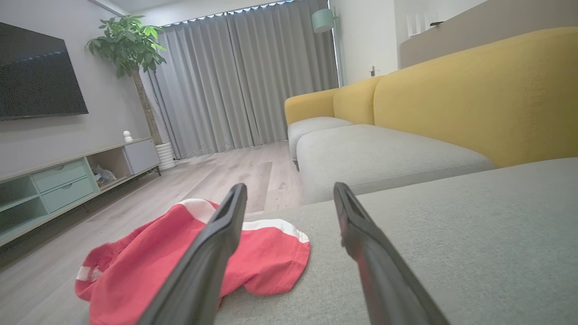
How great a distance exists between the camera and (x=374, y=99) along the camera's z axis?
1.612m

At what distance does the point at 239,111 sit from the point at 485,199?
3.640 m

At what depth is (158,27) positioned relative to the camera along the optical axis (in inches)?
117.83

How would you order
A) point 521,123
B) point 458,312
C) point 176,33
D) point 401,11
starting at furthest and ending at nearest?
point 176,33, point 401,11, point 521,123, point 458,312

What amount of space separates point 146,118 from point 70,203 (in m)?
1.691

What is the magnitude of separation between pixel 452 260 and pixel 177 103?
406.7 cm

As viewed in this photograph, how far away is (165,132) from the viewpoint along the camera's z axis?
12.056 ft

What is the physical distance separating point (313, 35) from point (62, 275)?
3836 mm

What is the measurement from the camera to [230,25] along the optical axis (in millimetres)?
3299

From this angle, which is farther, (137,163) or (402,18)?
(137,163)

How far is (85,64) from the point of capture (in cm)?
227.9

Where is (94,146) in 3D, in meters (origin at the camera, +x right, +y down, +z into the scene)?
(-2.068, -0.283, 2.272)

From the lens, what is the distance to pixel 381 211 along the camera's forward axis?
37.9 centimetres

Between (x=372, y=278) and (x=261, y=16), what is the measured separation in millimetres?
4033

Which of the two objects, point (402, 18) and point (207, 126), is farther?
point (207, 126)

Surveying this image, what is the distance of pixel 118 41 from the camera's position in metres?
2.446

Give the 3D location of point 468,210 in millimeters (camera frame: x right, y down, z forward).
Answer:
(274, 58, 331)

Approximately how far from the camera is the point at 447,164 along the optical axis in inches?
25.62

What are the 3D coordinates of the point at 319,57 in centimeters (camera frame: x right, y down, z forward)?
(48.3, -182.7, 348.0)

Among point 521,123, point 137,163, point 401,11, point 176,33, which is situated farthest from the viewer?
point 176,33

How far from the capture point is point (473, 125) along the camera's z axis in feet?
2.484

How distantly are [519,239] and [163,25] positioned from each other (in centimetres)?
430.9

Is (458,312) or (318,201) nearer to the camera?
(458,312)
